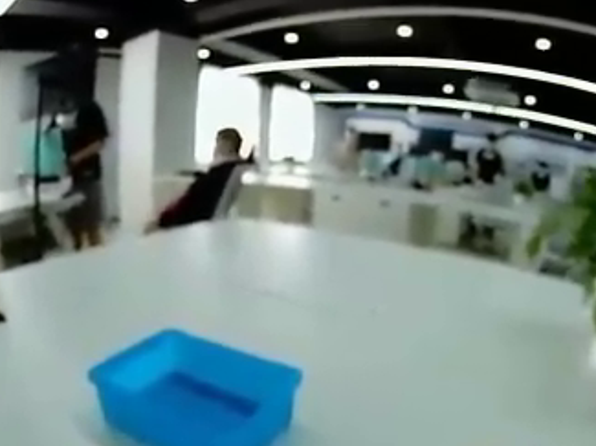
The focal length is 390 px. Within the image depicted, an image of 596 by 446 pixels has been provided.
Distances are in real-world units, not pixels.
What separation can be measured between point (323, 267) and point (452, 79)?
5.021 meters

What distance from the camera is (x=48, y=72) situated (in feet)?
4.978

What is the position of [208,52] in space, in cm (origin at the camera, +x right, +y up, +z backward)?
(-113.7, 227.4, -466.8)

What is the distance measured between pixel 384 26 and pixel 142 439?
4540mm

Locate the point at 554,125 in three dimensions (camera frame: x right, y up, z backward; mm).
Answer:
(3593, 1517, -4518)

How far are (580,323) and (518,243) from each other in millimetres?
2068

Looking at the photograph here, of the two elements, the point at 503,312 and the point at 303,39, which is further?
the point at 303,39

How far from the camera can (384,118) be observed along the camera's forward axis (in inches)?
203.93

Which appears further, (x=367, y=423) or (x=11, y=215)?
(x=11, y=215)

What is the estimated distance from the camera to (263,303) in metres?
0.626

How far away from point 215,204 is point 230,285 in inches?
48.45

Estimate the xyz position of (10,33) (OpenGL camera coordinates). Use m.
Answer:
(-2.887, 2.119, -2.853)

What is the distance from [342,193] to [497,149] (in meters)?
3.139

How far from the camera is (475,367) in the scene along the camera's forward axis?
1.468 ft

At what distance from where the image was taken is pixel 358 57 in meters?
4.817

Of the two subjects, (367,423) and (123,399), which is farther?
(367,423)

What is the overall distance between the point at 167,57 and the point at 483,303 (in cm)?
397.2

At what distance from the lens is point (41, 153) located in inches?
65.38

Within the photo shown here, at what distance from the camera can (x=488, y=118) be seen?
484.6 centimetres

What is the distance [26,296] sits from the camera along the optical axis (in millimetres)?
568

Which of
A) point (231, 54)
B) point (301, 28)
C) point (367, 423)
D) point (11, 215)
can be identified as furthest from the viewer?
point (231, 54)

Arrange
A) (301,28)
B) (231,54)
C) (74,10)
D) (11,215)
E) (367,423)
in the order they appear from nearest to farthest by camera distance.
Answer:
1. (367,423)
2. (11,215)
3. (74,10)
4. (301,28)
5. (231,54)

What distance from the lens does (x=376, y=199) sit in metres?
2.692
